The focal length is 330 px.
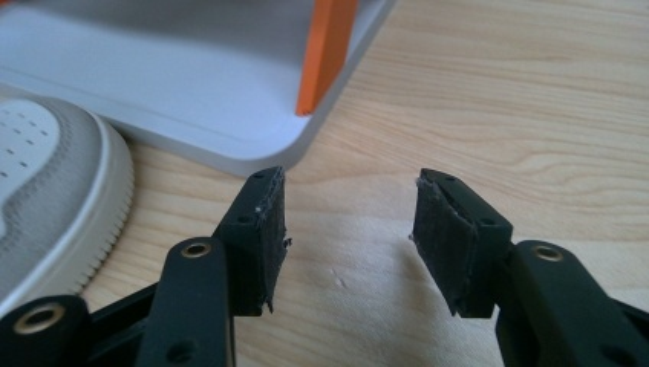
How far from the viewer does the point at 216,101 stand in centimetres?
15.1

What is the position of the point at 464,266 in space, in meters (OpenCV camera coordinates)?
(0.031, 0.018, 0.072)

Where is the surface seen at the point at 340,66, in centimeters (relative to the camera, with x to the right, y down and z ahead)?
(0.8, -5.3, 15.1)

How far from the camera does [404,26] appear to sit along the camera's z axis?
0.191 m

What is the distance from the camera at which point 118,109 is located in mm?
147

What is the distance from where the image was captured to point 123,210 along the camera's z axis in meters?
0.124

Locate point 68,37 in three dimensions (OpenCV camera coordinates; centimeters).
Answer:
(-15.0, -8.6, 19.4)

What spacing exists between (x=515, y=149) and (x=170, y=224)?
0.142 metres

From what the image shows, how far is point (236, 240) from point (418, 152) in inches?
3.74

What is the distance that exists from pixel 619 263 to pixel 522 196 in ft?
0.115

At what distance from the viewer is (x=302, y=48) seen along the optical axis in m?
0.171

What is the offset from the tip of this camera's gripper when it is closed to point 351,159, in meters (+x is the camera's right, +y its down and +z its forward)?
(0.003, -0.016, 0.027)

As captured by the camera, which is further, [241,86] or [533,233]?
[241,86]

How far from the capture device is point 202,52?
0.571 ft

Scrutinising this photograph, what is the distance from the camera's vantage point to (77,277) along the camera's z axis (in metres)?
0.109

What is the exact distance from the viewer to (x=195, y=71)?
16.5 centimetres

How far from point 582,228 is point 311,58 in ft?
0.382

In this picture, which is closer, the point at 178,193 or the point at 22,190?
the point at 22,190

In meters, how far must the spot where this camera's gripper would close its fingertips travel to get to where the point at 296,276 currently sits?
0.031

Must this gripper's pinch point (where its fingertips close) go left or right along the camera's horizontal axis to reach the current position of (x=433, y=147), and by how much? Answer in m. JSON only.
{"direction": "right", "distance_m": 0.038}

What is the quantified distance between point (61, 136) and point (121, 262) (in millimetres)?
48

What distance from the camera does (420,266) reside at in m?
0.112

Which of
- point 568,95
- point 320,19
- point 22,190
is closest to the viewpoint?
point 22,190

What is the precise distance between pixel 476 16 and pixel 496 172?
4.47 inches

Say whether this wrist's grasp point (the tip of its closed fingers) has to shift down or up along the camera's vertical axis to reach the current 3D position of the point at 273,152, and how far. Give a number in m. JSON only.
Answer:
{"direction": "up", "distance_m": 0.019}

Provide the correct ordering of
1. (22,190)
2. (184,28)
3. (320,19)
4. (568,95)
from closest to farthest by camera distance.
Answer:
(22,190)
(320,19)
(568,95)
(184,28)

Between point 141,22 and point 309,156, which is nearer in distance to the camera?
point 309,156
